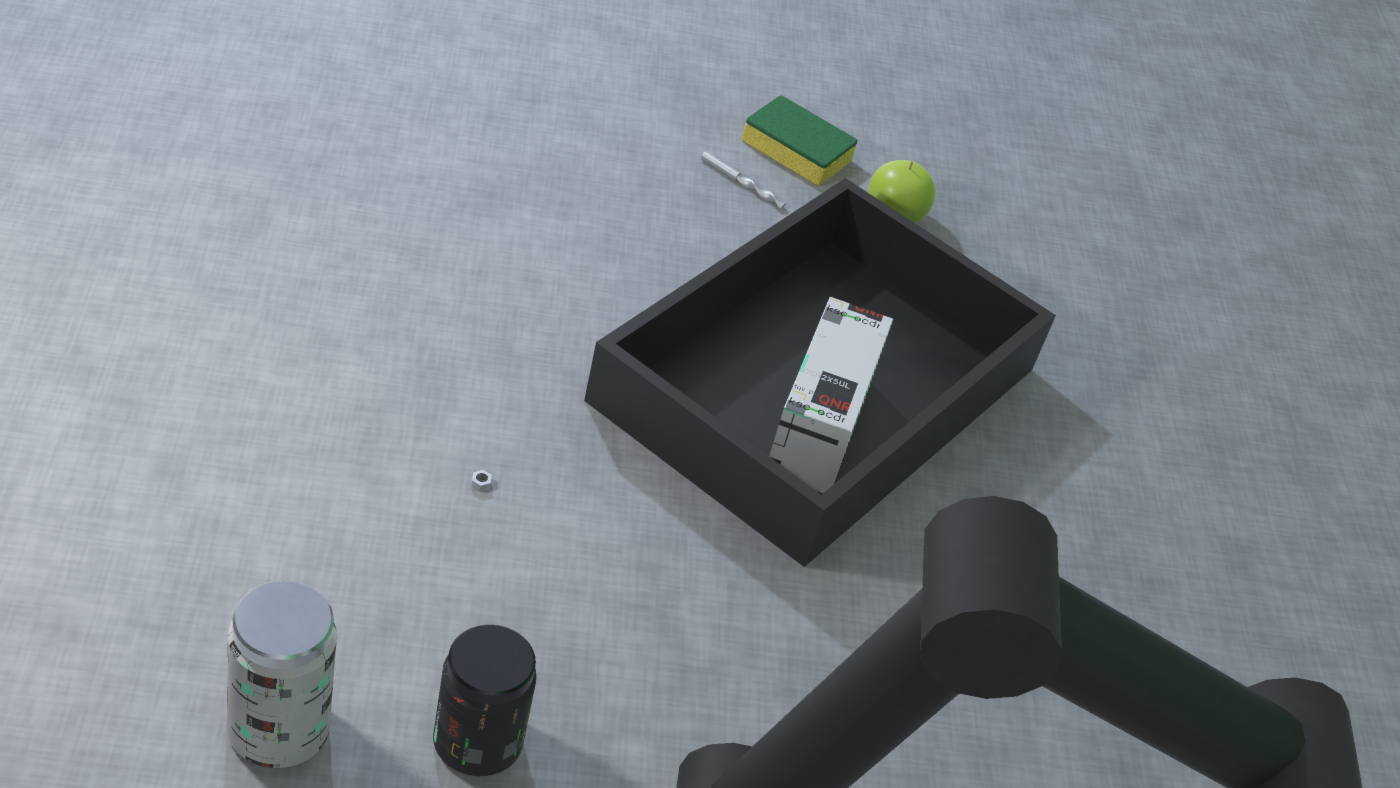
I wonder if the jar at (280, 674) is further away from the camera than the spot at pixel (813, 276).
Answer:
no
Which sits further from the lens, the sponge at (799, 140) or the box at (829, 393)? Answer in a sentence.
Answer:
The sponge is further away.
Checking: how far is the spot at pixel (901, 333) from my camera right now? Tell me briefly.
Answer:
Somewhere near 1.84 meters.
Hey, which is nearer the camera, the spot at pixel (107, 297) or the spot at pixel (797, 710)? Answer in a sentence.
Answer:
The spot at pixel (797, 710) is closer.
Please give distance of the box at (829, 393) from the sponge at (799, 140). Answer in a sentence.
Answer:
My estimate is 0.45 meters.
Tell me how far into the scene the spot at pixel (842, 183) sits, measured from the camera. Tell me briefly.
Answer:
1.87 meters.
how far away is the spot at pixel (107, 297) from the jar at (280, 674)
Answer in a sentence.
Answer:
I get 0.54 meters.
